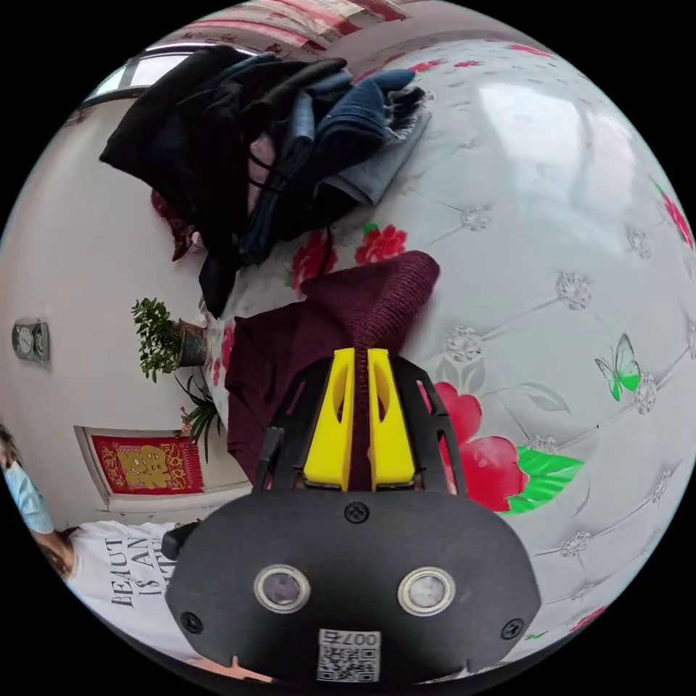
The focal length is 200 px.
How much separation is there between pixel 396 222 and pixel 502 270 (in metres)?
0.148

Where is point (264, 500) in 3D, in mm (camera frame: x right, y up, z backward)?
(-24, -40, -46)

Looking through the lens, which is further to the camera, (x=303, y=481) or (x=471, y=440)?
(x=471, y=440)

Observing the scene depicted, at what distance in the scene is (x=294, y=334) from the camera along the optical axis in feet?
1.094

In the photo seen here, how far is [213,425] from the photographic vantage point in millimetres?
1395

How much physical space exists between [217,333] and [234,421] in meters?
0.573

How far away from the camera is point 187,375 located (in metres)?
1.115

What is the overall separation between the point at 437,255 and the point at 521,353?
0.415ft

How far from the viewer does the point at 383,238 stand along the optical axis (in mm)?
238

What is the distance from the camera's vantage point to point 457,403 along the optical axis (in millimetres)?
162

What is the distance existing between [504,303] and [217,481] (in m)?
2.435

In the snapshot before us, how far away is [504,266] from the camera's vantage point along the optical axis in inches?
5.54

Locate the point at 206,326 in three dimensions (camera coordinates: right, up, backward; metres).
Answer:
(-0.937, 0.189, -1.131)

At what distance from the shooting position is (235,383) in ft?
1.610

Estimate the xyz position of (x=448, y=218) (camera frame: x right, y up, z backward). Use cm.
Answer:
(10.7, 15.0, -18.0)

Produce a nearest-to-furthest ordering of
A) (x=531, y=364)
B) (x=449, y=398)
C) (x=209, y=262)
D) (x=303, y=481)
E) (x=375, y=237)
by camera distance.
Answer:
(x=303, y=481) → (x=531, y=364) → (x=449, y=398) → (x=375, y=237) → (x=209, y=262)

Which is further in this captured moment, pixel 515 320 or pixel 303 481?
pixel 515 320

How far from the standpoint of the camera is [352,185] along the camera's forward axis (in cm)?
22.2

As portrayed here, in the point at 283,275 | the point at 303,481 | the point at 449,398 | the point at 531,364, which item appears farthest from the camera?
the point at 283,275

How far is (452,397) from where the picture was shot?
165mm

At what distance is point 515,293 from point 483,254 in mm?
49

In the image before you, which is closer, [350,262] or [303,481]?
[303,481]

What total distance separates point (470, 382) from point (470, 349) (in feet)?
0.094
